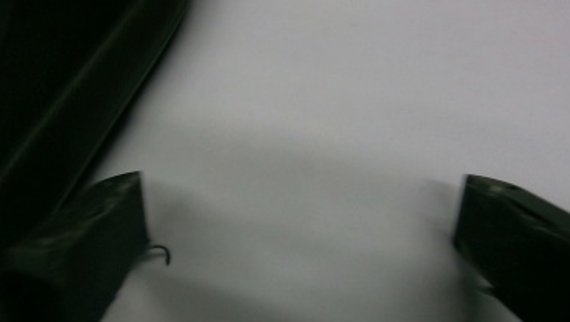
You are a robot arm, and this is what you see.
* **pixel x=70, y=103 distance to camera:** 8.9 cm.
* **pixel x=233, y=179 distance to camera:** 10.7 cm.
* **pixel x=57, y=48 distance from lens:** 9.1 cm.
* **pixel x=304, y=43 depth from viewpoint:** 13.6 cm.
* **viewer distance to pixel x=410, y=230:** 10.2 cm.
